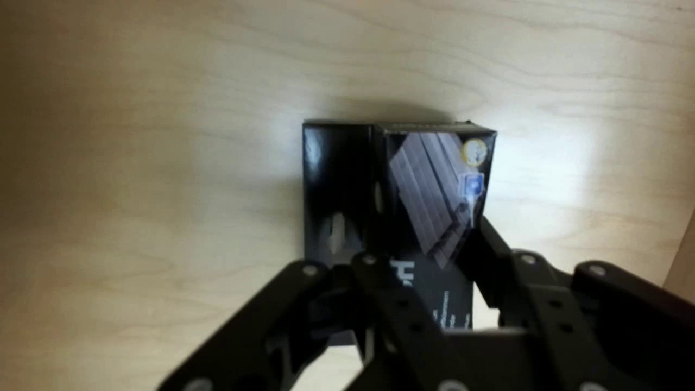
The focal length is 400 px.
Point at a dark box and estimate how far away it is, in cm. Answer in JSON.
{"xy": [397, 175], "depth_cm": 13.6}
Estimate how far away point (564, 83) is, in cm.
17.6
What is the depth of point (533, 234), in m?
0.20
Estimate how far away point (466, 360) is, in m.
0.09
